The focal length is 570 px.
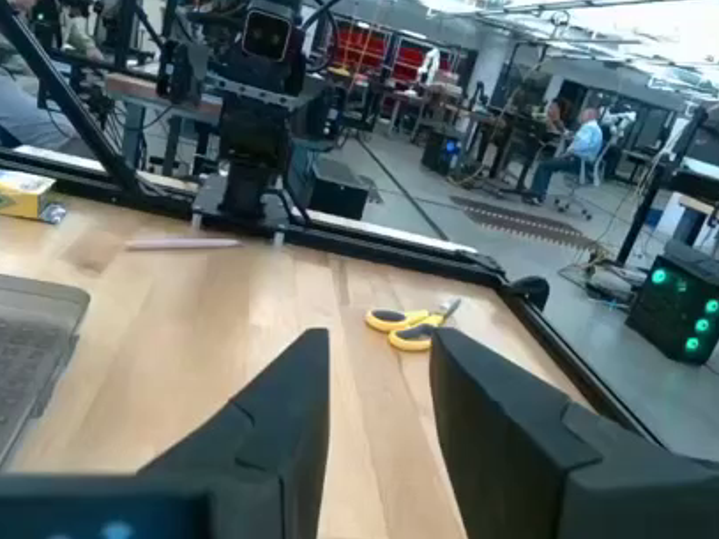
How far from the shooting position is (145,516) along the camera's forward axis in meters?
0.034

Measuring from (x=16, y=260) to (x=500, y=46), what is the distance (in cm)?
481.7

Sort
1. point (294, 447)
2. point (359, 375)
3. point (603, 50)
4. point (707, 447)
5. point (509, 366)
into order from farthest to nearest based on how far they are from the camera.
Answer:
point (603, 50) → point (707, 447) → point (359, 375) → point (509, 366) → point (294, 447)

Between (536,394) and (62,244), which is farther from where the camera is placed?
(62,244)

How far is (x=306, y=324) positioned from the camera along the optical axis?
1.793 ft

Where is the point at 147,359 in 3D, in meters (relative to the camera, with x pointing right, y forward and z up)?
(-0.158, 0.419, -0.067)

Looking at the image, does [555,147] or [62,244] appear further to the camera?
[555,147]

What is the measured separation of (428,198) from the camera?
4.328 meters

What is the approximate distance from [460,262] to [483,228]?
3.240 metres

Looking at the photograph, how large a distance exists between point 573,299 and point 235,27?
3.299 meters

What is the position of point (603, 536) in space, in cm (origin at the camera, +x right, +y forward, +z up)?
(2.4, 5.6, -2.6)

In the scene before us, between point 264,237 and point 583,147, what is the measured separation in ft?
14.587

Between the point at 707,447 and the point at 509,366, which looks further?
the point at 707,447

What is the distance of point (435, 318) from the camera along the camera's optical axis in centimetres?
64.2

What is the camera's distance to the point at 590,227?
4.410 meters

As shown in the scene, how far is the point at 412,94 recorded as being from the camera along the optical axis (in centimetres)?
476.3

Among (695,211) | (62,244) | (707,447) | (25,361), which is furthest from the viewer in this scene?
(695,211)

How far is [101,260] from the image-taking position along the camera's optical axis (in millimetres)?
550

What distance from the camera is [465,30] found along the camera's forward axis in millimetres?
4669

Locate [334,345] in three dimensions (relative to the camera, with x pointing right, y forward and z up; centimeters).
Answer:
(-2.3, 52.4, -6.9)

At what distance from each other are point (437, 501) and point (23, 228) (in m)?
0.482

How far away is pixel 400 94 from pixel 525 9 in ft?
3.846

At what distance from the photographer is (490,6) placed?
4579 mm
